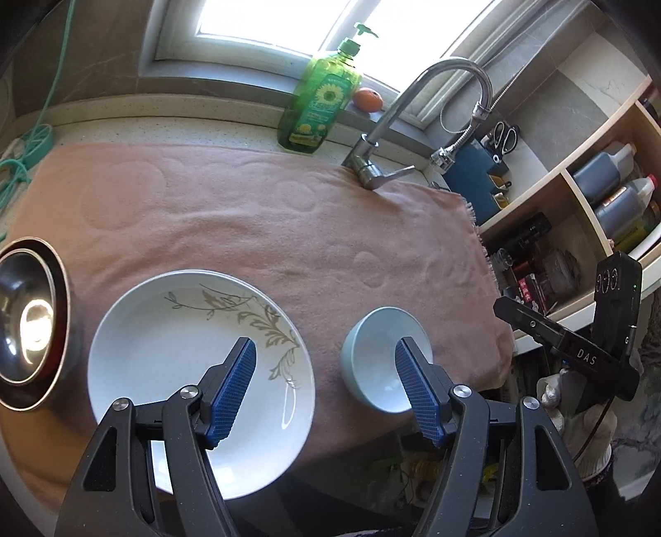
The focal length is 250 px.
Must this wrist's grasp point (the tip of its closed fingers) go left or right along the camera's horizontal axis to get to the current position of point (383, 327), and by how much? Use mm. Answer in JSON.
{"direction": "right", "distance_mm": 62}

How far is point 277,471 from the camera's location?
14.3 cm

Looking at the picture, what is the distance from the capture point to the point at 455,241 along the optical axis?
0.516 meters

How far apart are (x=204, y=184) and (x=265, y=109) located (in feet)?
0.839

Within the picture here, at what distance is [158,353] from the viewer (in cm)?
17.1

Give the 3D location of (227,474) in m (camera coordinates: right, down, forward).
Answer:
(-0.075, 0.151, 0.135)

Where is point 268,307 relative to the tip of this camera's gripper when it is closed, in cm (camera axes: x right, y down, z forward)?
(-4.8, -0.7, 7.8)

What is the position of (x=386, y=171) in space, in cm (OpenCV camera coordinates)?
(15.5, -26.2, 59.7)

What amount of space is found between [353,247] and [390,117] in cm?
23.7

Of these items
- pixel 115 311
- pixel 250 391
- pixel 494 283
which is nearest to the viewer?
pixel 115 311

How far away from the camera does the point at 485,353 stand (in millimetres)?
413

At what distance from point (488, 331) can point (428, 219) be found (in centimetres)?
27.4

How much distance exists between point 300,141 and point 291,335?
38.3 cm

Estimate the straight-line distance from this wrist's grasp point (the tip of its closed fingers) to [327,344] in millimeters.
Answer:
149

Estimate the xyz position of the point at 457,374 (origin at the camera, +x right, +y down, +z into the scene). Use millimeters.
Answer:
(217, 165, 355)

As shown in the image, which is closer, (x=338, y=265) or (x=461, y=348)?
(x=338, y=265)

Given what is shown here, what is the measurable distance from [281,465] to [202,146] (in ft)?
1.344

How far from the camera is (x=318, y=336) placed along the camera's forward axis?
0.893 feet

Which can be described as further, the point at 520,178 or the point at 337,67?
the point at 520,178

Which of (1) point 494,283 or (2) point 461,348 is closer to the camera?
(2) point 461,348

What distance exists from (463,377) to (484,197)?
1.582 feet

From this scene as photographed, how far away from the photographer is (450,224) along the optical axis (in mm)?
537

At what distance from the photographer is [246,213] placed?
29.4cm

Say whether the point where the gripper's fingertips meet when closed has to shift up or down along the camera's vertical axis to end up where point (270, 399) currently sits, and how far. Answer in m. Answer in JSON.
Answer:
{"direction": "down", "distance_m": 0.072}

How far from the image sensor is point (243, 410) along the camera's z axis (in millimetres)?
184

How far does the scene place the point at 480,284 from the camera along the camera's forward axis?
1.616ft

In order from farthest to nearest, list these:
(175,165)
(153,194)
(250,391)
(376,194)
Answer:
(376,194), (175,165), (153,194), (250,391)
